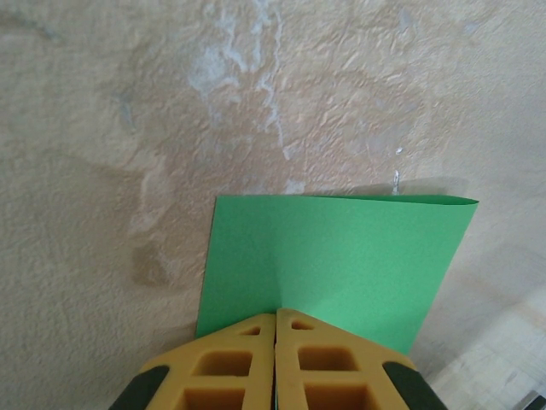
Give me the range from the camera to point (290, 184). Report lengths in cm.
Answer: 7.7
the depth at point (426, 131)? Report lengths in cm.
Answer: 9.5
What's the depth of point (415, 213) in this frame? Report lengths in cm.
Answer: 10.3
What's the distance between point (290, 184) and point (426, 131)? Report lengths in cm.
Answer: 4.7
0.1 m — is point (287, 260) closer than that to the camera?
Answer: Yes.
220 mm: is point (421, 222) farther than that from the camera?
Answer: No.
